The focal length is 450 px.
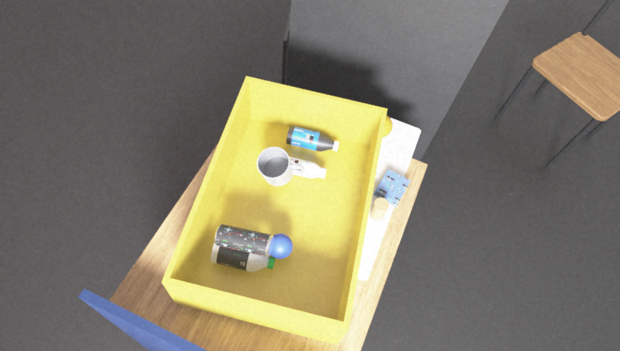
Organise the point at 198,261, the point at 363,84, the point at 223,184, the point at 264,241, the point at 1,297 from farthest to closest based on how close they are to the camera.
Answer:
1. the point at 1,297
2. the point at 363,84
3. the point at 223,184
4. the point at 198,261
5. the point at 264,241

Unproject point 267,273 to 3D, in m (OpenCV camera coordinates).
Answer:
(-0.108, 0.249, 1.130)

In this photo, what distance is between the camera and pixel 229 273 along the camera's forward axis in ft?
3.68

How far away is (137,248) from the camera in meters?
2.00

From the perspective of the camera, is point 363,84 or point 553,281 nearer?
point 363,84

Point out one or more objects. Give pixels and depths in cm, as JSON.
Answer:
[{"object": "mug", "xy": [276, 166], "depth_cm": 124.5}, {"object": "ball", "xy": [281, 246], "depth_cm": 108.0}, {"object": "can", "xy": [244, 240], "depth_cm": 103.9}, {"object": "cylinder", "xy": [379, 209], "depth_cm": 118.2}]

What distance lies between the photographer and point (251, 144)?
132.5cm

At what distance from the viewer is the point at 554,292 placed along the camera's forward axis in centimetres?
206.3

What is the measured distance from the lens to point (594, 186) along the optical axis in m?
2.38

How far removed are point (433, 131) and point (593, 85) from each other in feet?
3.37

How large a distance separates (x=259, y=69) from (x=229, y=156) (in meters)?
1.50

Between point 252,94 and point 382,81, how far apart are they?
52.1 cm

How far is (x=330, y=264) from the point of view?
115.7cm

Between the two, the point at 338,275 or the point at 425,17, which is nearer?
the point at 338,275

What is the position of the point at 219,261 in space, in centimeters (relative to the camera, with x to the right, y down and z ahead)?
(-22.0, 21.0, 108.9)

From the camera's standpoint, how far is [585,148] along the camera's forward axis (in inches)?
98.97

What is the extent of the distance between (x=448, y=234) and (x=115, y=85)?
192.9 cm

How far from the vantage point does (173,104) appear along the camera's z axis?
2.42 meters
